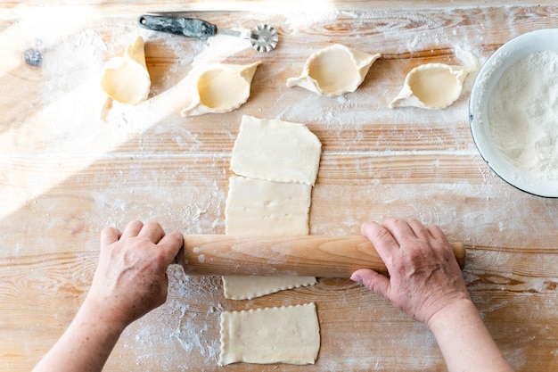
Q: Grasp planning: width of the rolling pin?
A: 4.7 centimetres.
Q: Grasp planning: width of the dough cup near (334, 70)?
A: 6.6 centimetres.
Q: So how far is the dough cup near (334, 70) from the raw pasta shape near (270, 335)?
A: 36.4 centimetres.
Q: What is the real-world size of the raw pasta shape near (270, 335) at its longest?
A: 12.9 centimetres.
